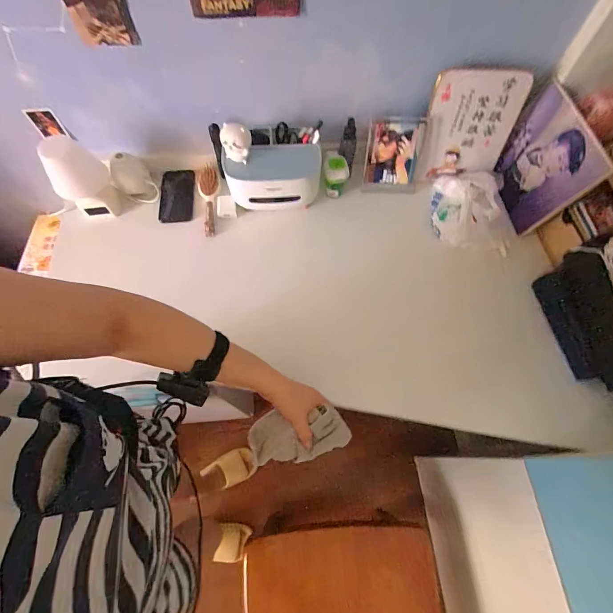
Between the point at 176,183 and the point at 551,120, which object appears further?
the point at 176,183

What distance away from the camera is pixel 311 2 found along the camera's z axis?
0.581 meters

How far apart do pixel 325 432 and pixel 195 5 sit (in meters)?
0.730

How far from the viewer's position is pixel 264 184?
0.699 m

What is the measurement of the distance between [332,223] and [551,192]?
1.493 feet

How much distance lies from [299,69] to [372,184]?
294 mm

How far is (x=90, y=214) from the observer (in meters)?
0.771

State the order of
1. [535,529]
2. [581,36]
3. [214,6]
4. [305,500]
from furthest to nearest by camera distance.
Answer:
1. [305,500]
2. [535,529]
3. [581,36]
4. [214,6]

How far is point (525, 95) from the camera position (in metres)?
0.688

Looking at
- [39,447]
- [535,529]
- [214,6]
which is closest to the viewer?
[39,447]

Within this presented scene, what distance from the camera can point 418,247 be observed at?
827 mm

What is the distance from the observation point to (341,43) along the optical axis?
0.704 m

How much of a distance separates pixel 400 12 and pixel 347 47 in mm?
115

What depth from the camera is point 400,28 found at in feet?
2.301

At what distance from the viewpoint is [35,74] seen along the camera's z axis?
67.7cm

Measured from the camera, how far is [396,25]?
69.0 cm

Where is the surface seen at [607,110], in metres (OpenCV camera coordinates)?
(0.575, -0.375, 0.651)

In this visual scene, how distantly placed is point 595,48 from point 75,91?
101.6 centimetres

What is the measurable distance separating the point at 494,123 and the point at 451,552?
1.215 m

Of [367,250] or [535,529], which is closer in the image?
[367,250]

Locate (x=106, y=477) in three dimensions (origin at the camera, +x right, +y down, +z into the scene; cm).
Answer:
(-17.5, 15.1, 29.9)

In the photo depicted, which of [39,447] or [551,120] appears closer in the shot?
[39,447]

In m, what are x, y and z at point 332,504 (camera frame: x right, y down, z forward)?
(0.091, 0.689, 1.185)
